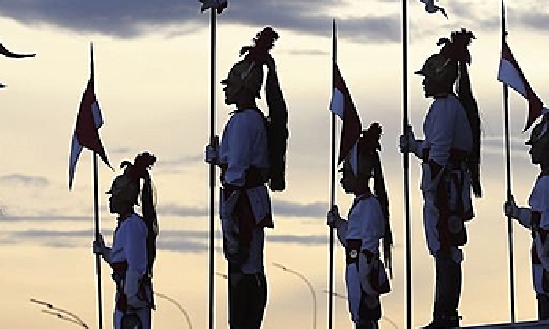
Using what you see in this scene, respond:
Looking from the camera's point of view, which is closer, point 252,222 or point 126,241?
point 252,222

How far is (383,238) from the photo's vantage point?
28.9 m

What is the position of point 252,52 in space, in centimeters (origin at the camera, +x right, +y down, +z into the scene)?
(-19, -98, 2260)

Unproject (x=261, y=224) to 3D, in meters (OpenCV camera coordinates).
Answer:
(-0.11, 0.51, 22.15)

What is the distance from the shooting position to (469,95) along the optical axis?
23.4 m

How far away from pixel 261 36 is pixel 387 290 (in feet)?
23.9

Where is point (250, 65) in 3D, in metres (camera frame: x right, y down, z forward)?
(-0.21, -0.87, 22.56)

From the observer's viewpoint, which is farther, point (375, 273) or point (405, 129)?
point (375, 273)

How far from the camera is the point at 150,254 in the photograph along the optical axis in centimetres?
2605

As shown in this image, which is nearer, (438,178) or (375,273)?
(438,178)

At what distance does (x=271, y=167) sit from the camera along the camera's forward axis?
22.5 m

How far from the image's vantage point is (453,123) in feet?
76.0

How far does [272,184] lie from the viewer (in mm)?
22534

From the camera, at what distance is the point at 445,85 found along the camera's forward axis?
23240 millimetres

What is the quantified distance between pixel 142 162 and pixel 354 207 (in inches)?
146

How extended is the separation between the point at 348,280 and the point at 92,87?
4176 millimetres

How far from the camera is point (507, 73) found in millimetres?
29313

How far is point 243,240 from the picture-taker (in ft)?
72.6

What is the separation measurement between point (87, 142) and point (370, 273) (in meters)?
3.58

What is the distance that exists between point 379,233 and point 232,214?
281 inches

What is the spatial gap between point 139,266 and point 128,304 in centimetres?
39
